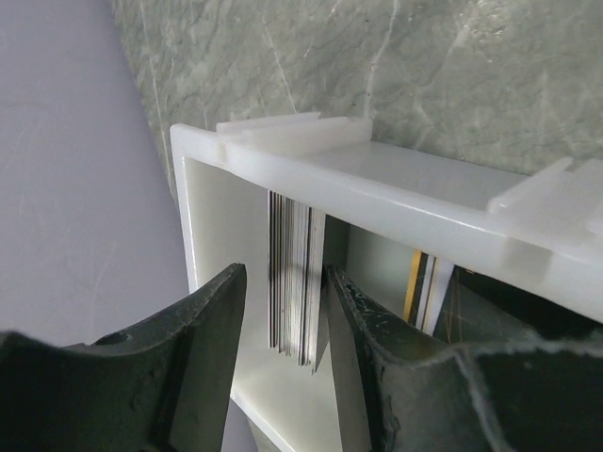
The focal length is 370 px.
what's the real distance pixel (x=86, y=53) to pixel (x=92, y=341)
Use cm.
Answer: 25.8 centimeters
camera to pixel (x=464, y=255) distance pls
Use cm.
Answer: 6.7 centimeters
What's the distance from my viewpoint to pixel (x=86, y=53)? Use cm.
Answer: 33.3 centimeters
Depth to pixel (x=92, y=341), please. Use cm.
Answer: 31.2 centimeters
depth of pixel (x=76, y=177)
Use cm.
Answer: 31.8 centimeters
